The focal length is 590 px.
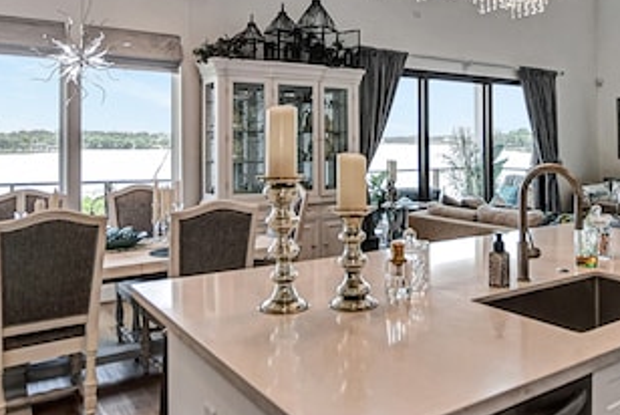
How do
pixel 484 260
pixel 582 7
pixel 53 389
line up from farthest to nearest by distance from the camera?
pixel 582 7
pixel 53 389
pixel 484 260

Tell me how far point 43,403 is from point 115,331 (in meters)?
0.99

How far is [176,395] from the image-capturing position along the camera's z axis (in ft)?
5.82

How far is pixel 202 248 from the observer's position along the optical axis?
9.78ft

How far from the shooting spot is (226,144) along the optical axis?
5.13 m

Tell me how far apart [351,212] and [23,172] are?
4.23m

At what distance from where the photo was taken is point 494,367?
48.1 inches

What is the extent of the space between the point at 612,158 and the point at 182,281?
26.4 feet

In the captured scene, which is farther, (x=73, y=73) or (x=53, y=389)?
(x=73, y=73)

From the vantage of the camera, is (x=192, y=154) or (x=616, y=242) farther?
(x=192, y=154)

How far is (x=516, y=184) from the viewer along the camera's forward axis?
7588 millimetres

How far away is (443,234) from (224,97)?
2271 millimetres

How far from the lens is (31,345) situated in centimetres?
292

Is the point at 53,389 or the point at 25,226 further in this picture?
the point at 53,389

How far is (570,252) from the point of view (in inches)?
93.2

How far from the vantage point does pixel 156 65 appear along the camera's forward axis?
5.32 metres

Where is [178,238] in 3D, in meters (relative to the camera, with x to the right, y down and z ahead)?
(-0.60, 0.13, 2.89)

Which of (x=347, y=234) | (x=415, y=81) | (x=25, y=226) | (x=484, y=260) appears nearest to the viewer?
(x=347, y=234)

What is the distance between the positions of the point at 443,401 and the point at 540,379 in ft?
0.76

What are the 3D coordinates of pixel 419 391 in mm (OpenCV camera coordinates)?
(210, 338, 1124)

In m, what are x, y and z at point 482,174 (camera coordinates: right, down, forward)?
(2.26, -0.44, 7.47)

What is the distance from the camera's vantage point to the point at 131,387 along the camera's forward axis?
3.49 metres

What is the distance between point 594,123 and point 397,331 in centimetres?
826
